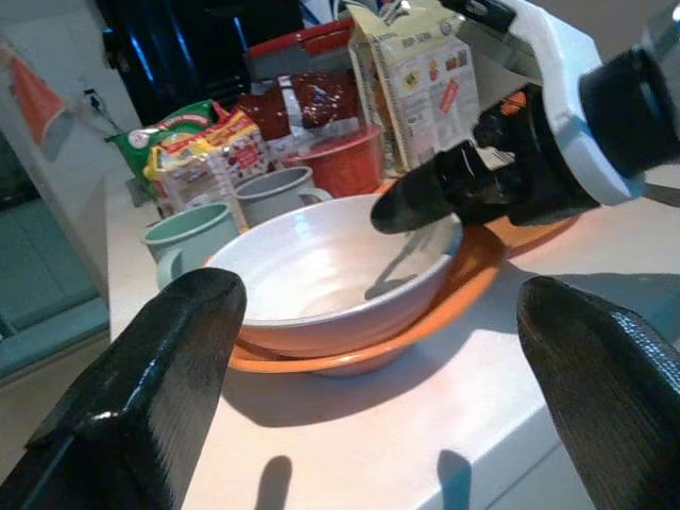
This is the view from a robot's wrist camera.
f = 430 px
Input: closer to camera: pixel (403, 52) or pixel (498, 379)?
(A) pixel (498, 379)
(B) pixel (403, 52)
Output: (A)
Input: How much extra distance from the camera does pixel (247, 48) have compared with pixel (573, 434)?
(A) 0.317 meters
(B) 0.569 meters
Output: (B)
Input: What depth does the camera see pixel (163, 130) at?
(A) 0.878 meters
(B) 0.383 meters
(C) 0.580 meters
Output: (C)
Input: In the actual world, pixel (403, 52) is how far from pixel (598, 269)?
(A) 0.518 meters
(B) 0.349 meters
(C) 0.771 meters
Output: (B)
Input: Which is more close to camera, pixel (598, 269) or pixel (242, 219)?
(A) pixel (242, 219)
(B) pixel (598, 269)
Output: (B)
Input: I want to know how far pixel (247, 48) is from pixel (163, 130).
(A) 0.188 meters
(B) 0.385 meters
Output: (A)
